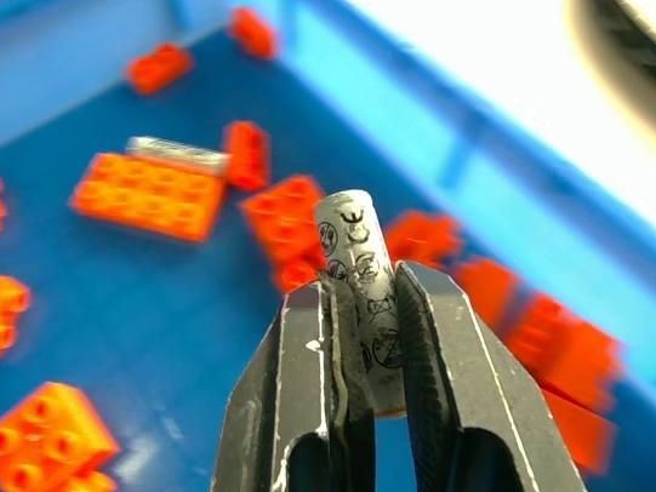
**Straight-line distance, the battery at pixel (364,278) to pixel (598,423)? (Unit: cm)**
12.9 centimeters.

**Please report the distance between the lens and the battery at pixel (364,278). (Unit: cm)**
10.0 centimeters.

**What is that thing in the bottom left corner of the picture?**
It's an orange toy building brick with studs on it.

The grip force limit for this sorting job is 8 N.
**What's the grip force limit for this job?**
The grip force limit is 8 N.

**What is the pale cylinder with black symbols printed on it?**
a battery

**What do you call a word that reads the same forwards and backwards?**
a palindrome

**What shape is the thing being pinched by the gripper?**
It is a cylinder.

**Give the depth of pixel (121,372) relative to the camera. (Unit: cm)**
18.9 centimeters.

